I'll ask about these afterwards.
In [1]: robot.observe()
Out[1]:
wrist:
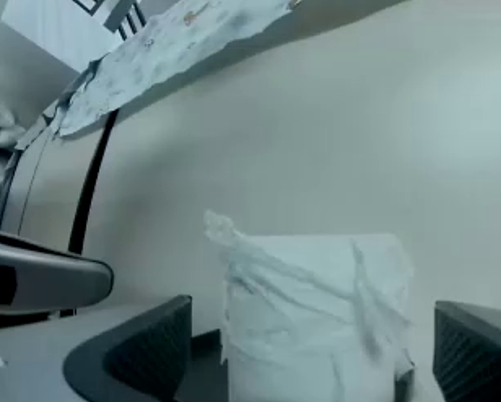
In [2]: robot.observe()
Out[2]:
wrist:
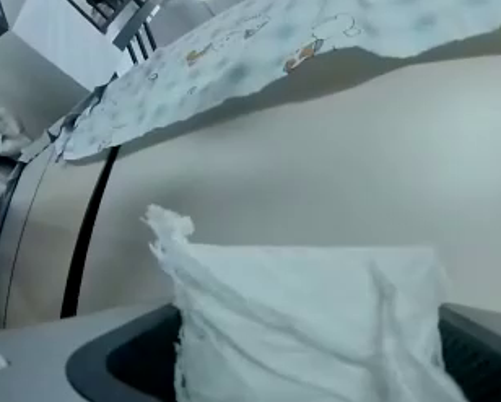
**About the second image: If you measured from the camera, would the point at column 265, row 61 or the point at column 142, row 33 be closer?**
The point at column 265, row 61 is closer.

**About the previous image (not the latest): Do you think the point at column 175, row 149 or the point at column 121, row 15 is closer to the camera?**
The point at column 175, row 149 is closer.

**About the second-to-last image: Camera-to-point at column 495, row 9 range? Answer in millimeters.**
Roughly 124mm from the viewpoint.

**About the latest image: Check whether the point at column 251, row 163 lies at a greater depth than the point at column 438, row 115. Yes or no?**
yes

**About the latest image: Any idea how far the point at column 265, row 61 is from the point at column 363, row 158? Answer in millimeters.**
About 239mm apart.

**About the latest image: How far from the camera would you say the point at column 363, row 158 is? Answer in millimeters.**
221mm or so.

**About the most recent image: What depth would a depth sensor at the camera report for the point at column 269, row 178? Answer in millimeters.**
That's 286mm.

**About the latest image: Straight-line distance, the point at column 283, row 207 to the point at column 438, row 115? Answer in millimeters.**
About 186mm apart.

